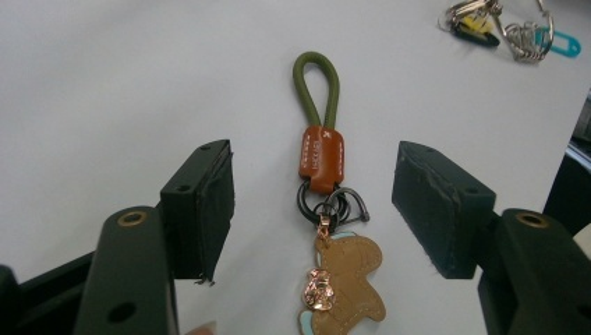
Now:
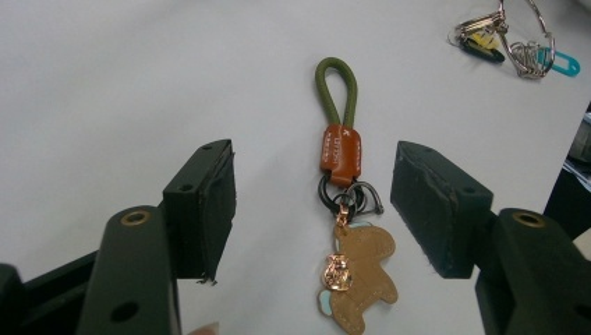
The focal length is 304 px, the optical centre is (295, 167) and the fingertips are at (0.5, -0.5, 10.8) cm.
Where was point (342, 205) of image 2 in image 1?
[322, 216]
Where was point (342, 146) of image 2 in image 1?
[322, 149]
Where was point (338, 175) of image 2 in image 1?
[317, 182]
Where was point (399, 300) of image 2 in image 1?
[387, 317]
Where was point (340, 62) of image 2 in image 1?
[320, 56]
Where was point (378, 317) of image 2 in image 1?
out of view
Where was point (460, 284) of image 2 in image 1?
[460, 287]
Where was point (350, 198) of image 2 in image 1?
[332, 207]
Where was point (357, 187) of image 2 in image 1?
[340, 194]
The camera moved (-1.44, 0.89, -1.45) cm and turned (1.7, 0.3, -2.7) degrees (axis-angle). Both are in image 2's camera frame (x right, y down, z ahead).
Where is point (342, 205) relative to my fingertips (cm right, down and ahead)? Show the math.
Same point in image 1: (322, 216)
Lens distortion: small
Without the rotation = (322, 216) rotated by (-1.7, -0.3, 2.7) degrees = (318, 226)
Parallax in x = 318 - 342 = -24 px
Pixels from centre = 318 - 295 = 23 px
Depth = (focal length * move right - pixels from centre * move ahead) / parallax = (304 * (-1.44) - 23 * (-1.45)) / (-24) = (-437.76 - (-33.35)) / (-24) = -404.41 / (-24) = 16.9 cm
Right of the camera = (x - centre x) * depth / focal length = (342 - 295) * 16.9 / 304 = 2.6 cm
Down from the camera = (y - centre y) * depth / focal length = (205 - 167) * 16.9 / 304 = 2.1 cm
Offset = (right, down, depth) - fingertips = (2.6, 2.1, 16.9) - (0.5, -0.5, 10.8) = (2.1, 2.6, 6.1) cm
If I closed now, would that point be between the fingertips? no
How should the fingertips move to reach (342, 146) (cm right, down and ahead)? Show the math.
Same point in image 1: (322, 149)
Lens distortion: small
Without the rotation = (322, 149) rotated by (-1.7, -0.3, 2.7) degrees = (321, 159)
Parallax in x = 321 - 342 = -21 px
Pixels from centre = 321 - 295 = 26 px
Depth = (focal length * move right - pixels from centre * move ahead) / parallax = (304 * (-1.44) - 26 * (-1.45)) / (-21) = (-437.76 - (-37.7)) / (-21) = -400.06 / (-21) = 19.1 cm
Right of the camera = (x - centre x) * depth / focal length = (342 - 295) * 19.1 / 304 = 3.0 cm
Down from the camera = (y - centre y) * depth / focal length = (146 - 167) * 19.1 / 304 = -1.3 cm
Offset = (right, down, depth) - fingertips = (3.0, -1.3, 19.1) - (0.5, -0.5, 10.8) = (2.5, -0.8, 8.3) cm
If I closed now, would that point be between the fingertips? no
